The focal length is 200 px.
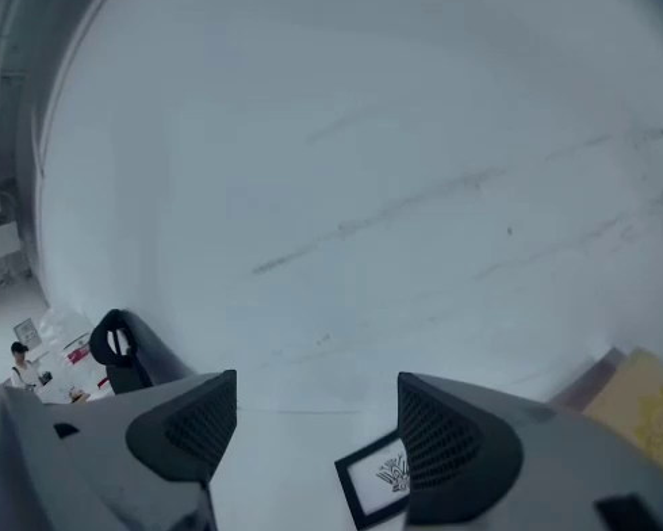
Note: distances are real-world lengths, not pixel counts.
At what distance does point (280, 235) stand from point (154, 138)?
312 mm

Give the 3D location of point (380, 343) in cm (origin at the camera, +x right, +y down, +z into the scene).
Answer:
(7.1, 10.9, 27.4)

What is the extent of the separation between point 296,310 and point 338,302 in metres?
0.068

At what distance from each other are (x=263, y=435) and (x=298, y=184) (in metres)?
0.586

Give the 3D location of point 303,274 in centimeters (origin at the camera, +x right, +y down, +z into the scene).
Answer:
(-3.8, 1.2, 27.4)

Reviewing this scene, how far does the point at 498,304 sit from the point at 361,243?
189mm

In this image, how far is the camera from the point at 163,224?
309 mm

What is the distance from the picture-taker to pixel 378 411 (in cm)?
31.1

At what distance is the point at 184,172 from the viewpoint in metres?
0.271

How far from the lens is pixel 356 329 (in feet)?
0.912

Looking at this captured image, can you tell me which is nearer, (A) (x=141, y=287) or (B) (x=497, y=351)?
(B) (x=497, y=351)

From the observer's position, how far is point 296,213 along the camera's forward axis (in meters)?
0.251

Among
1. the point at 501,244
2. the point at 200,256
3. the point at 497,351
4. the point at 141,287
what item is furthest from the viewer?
the point at 141,287

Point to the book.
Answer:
(662, 428)

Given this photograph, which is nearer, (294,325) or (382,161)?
(382,161)

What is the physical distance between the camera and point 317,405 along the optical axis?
34.8 cm

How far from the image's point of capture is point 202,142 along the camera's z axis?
25.0 centimetres

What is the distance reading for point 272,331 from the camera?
12.66 inches
